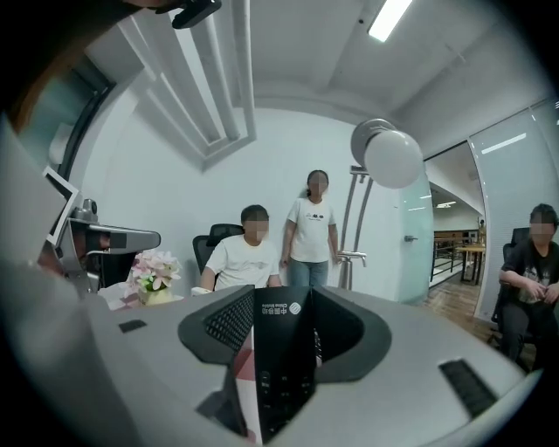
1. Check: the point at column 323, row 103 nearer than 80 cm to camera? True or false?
False
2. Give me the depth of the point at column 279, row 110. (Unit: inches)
That's 52.2 in.
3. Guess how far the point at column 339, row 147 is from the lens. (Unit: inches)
Roughly 53.5 in.
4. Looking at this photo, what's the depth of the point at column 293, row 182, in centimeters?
125.8 cm, roughly.
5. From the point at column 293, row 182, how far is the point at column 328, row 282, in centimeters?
Roughly 105.7 cm.
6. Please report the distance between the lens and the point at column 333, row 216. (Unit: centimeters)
The point at column 333, row 216 sits about 121.7 cm away.
